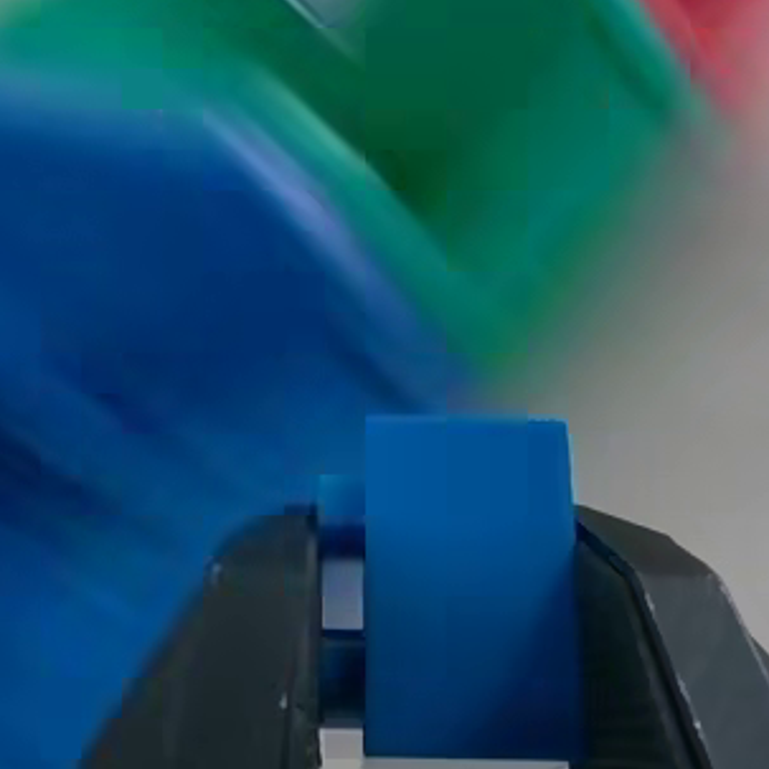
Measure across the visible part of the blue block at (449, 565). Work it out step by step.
Physical span ≈ 2.9 cm
Opposite edges: (448, 416), (452, 759)
Span in the image = √((452 - 448)² + (759 - 416)²) = 343 px
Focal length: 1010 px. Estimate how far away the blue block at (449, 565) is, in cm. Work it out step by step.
Depth = focal length × physical span / span in the image = 1010 × 2.9 / 343 = 8.5 cm
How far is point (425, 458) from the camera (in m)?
0.088
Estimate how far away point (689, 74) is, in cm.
26.4
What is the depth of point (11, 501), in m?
0.217
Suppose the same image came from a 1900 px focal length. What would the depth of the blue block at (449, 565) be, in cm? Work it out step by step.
Depth = focal length × physical span / span in the image = 1900 × 2.9 / 343 = 16.1 cm
